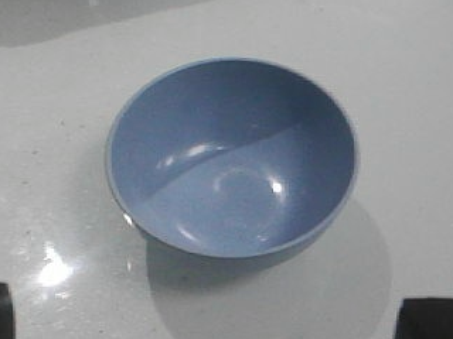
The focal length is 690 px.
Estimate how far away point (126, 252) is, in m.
0.397
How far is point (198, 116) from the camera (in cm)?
41.7
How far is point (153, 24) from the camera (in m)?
0.509
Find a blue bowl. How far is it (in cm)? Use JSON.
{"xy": [232, 153], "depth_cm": 42.4}
